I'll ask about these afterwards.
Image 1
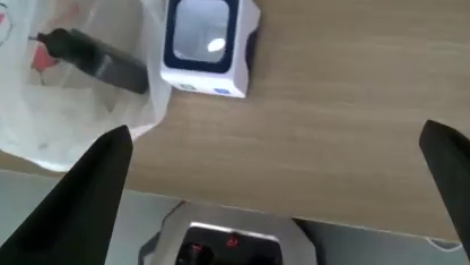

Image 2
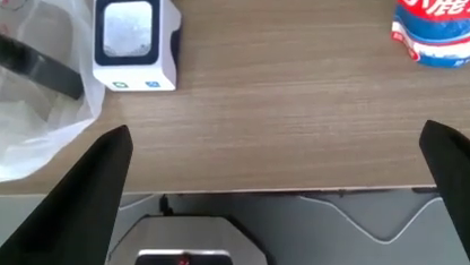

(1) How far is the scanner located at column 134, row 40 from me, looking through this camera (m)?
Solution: ~0.460 m
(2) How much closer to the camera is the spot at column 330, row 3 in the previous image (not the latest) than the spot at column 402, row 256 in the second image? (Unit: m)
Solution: 0.641 m
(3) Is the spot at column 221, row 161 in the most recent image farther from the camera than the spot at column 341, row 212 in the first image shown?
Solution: yes
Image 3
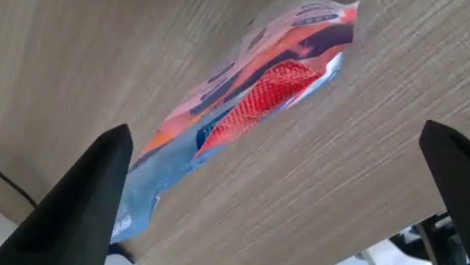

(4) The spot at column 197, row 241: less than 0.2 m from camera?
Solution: no
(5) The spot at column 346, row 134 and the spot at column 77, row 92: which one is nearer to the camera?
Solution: the spot at column 346, row 134
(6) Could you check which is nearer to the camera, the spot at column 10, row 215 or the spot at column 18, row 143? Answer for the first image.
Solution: the spot at column 18, row 143
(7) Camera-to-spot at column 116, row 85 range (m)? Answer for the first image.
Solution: ~0.448 m
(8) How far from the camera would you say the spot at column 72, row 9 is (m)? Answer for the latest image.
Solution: ~0.321 m
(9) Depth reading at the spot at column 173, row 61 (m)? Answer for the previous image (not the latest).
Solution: ~0.487 m
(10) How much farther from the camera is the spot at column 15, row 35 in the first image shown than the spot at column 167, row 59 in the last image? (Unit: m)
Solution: 0.114 m
